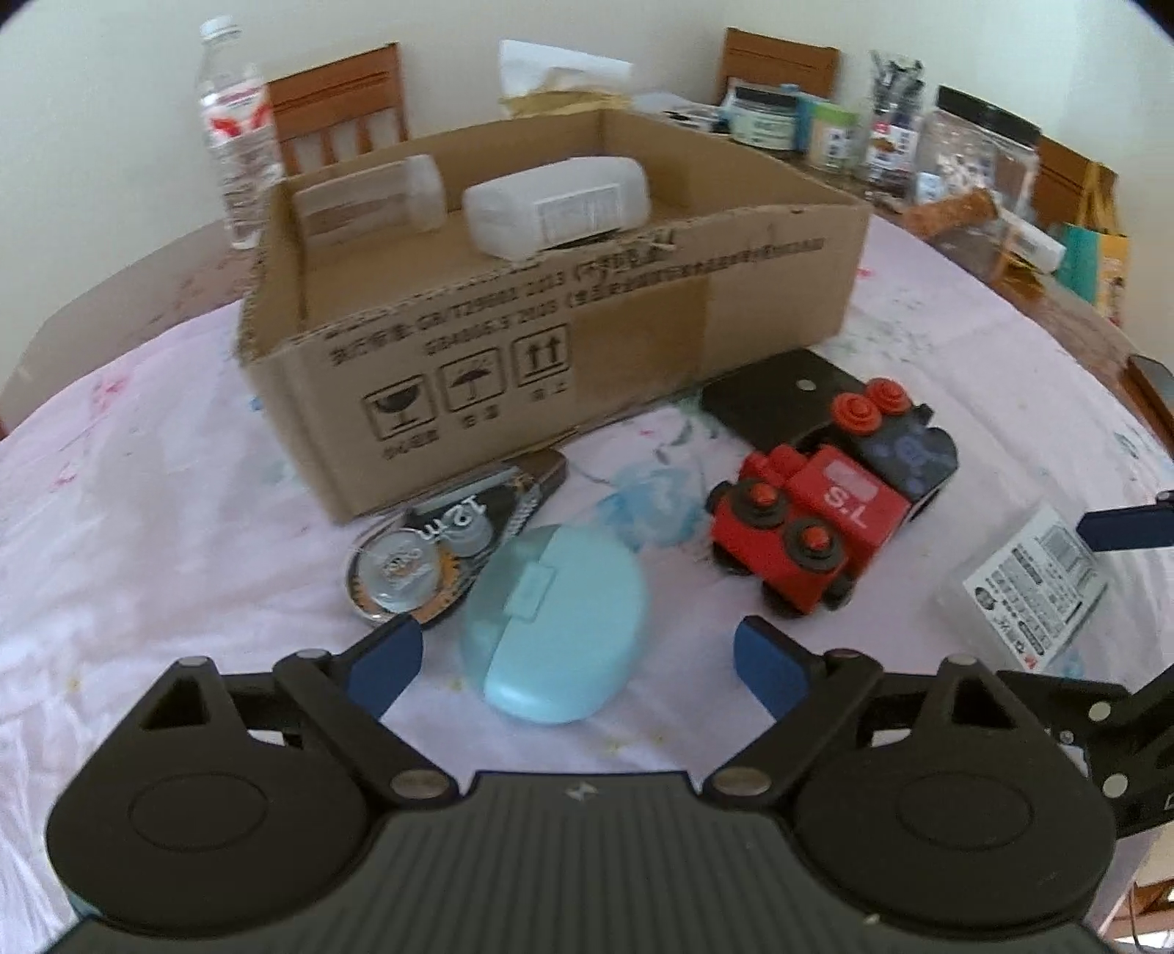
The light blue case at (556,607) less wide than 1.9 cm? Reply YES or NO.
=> NO
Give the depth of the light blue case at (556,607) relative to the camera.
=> 14.2 cm
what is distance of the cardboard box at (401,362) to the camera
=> 14.8 cm
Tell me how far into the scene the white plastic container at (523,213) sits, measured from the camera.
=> 24.3 cm
